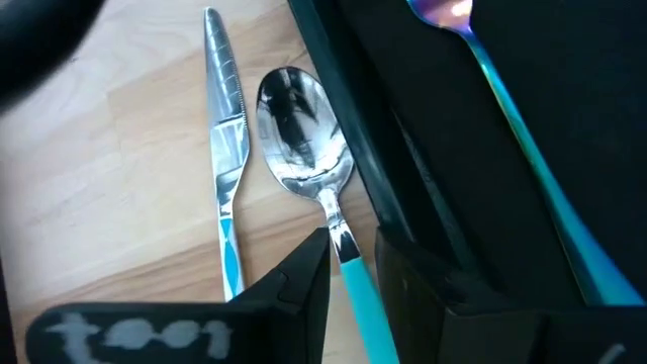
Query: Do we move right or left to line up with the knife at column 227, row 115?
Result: Left.
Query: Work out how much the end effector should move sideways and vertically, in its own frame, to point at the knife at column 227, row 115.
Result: 5.8 centimeters left; 3.3 centimeters up.
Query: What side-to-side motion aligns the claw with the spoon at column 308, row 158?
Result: 1.8 centimeters left.
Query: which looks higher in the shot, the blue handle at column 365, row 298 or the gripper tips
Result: The gripper tips.
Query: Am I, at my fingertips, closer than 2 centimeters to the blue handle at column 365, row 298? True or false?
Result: False.
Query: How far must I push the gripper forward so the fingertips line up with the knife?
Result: 6.3 centimeters.
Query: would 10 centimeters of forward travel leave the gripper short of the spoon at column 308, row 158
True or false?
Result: False.
